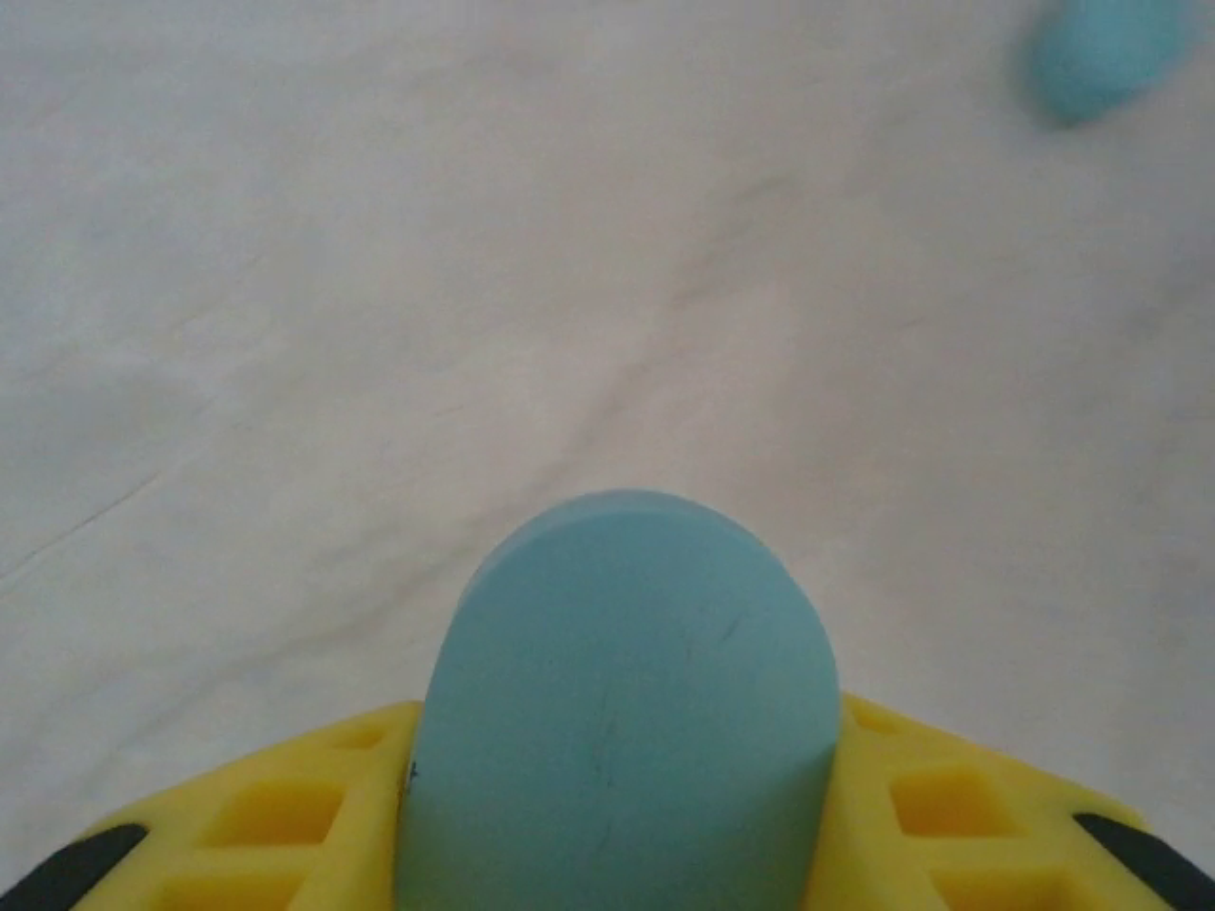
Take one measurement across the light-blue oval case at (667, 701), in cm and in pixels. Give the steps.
Physical size ≈ 4.0 cm
Edge pixels: (426, 701), (840, 701)
Size in the image = 840 − 426 = 414 px
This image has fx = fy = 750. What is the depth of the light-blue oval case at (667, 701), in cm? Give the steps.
Distance = focal length × physical size / size in the image = 750 × 4.0 / 414 = 7.2 cm
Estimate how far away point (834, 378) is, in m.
0.218
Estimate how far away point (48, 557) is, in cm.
15.8
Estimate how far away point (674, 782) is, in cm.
6.9
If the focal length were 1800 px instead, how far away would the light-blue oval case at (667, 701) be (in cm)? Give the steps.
Distance = focal length × physical size / size in the image = 1800 × 4.0 / 414 = 17.4 cm
